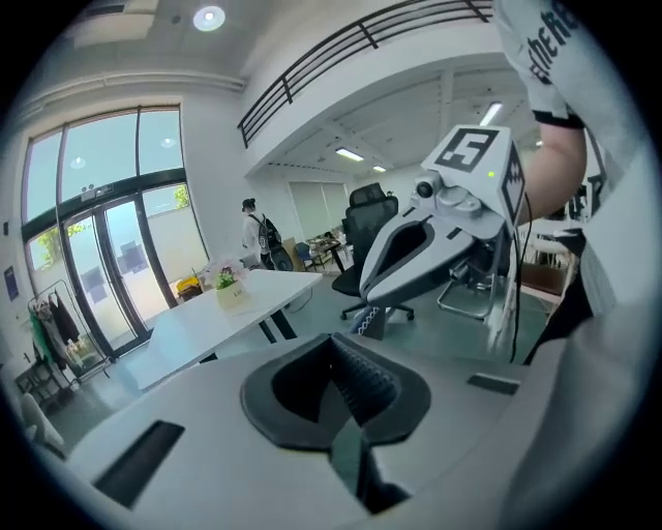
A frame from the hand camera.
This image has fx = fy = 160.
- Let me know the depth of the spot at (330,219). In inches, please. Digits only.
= 199.9
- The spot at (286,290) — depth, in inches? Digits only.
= 22.6
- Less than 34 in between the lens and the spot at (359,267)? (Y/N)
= N.
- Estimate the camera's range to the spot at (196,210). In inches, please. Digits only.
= 87.1
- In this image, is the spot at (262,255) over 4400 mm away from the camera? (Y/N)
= N.
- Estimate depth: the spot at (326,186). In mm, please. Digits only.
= 4986
